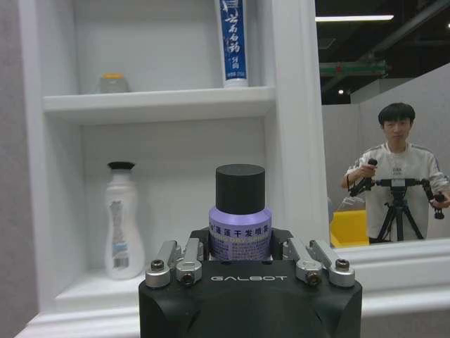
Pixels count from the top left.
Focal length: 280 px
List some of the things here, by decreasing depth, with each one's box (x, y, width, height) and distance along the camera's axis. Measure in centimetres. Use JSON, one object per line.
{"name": "black tripod", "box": [377, 187, 47, 54], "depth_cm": 172.1}
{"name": "small grey container", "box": [99, 73, 30, 21], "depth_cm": 36.0}
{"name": "white plastic bottle", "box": [105, 162, 40, 117], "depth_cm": 34.4}

